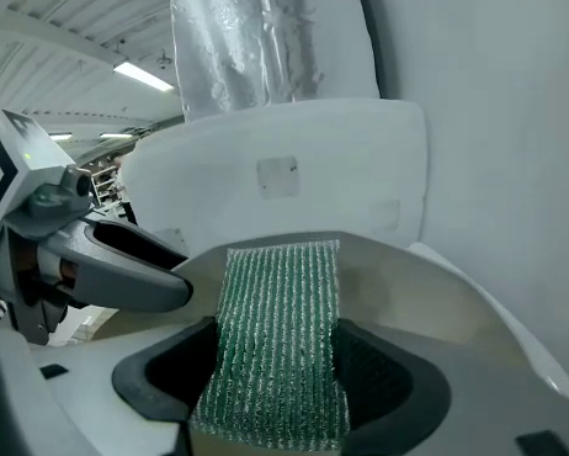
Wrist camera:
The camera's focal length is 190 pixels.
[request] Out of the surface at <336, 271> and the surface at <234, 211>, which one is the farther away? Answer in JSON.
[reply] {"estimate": "surface at <234, 211>"}
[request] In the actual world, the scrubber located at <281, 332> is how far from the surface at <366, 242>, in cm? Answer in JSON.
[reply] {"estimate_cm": 11.2}
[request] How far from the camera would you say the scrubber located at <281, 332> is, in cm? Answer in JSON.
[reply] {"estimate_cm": 8.9}
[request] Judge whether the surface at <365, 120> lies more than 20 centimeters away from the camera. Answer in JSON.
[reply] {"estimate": true}
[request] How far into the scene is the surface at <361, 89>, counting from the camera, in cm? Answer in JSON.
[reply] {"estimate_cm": 27.1}
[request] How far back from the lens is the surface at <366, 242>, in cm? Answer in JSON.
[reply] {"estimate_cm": 16.1}
